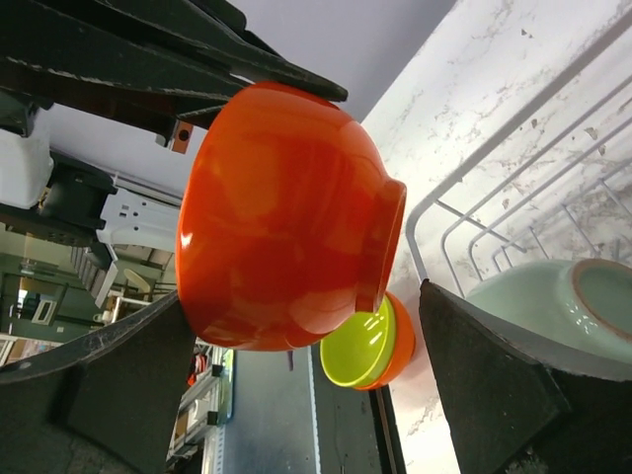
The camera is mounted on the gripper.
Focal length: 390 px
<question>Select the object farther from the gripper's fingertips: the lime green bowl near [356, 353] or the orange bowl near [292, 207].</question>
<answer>The lime green bowl.</answer>
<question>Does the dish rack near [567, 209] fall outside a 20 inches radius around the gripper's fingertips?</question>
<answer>No.</answer>
